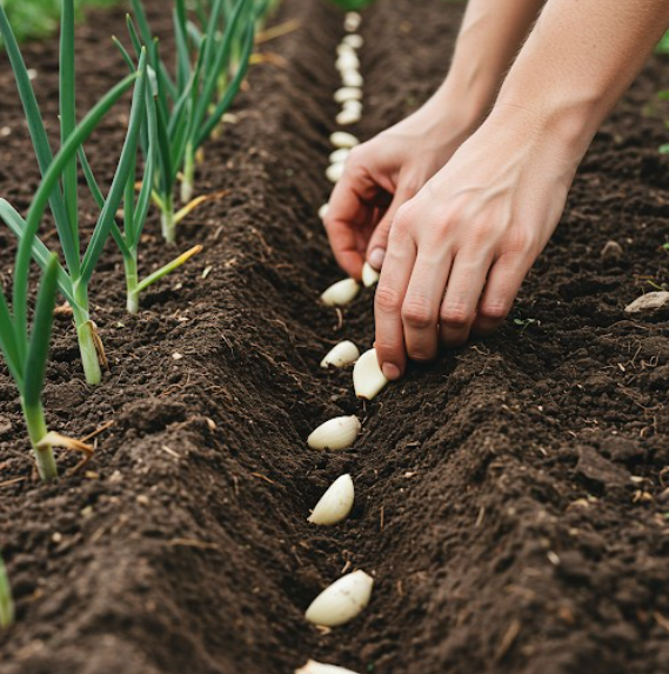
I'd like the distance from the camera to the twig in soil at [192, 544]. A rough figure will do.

approximately 591 millimeters

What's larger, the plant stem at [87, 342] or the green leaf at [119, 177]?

the green leaf

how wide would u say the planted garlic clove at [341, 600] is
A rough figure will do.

approximately 18 millimeters

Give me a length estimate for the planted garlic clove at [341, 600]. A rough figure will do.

approximately 35 millimeters

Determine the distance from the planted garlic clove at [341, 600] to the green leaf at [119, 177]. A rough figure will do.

approximately 238 millimeters

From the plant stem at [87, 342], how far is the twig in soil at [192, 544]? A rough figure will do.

approximately 161 millimeters

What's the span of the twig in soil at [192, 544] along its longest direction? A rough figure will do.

approximately 22 millimeters

